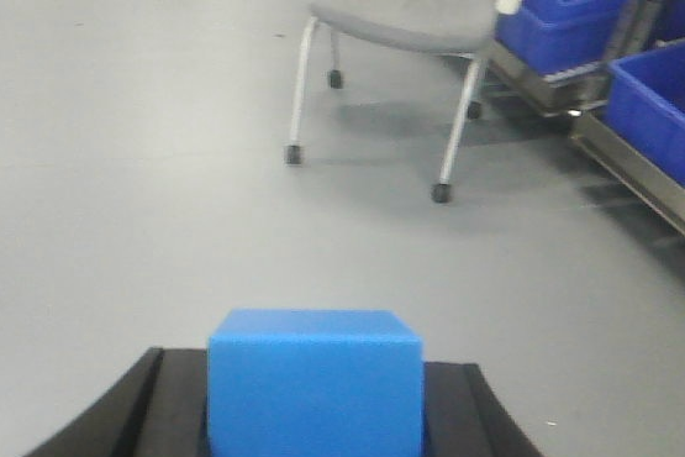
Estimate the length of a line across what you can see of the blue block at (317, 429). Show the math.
Actual span ≈ 4.1 cm
Endpoints: (209, 429), (421, 429)
Span in the image = 421 − 209 = 212 px
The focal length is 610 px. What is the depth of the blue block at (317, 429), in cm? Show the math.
Depth = focal length × actual span ÷ span in the image = 610 × 4.1 ÷ 212 = 11.8 cm
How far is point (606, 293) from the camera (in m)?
1.526
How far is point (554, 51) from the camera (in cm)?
180.8
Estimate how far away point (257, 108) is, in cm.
202.6
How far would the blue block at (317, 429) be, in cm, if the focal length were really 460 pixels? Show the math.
Depth = focal length × actual span ÷ span in the image = 460 × 4.1 ÷ 212 = 8.9 cm
